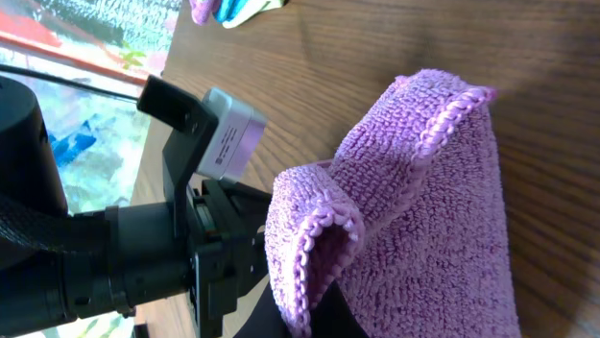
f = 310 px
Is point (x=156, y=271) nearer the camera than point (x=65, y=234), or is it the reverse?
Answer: Point (x=65, y=234).
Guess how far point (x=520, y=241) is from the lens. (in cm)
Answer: 14.8 centimetres.
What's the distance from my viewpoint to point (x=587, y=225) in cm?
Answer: 13.1 centimetres.
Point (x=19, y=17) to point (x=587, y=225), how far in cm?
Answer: 114.1 centimetres.
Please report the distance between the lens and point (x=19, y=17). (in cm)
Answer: 78.8 centimetres.
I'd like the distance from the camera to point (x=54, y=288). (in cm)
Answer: 14.3 centimetres.
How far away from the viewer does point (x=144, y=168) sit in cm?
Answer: 75.7 centimetres.
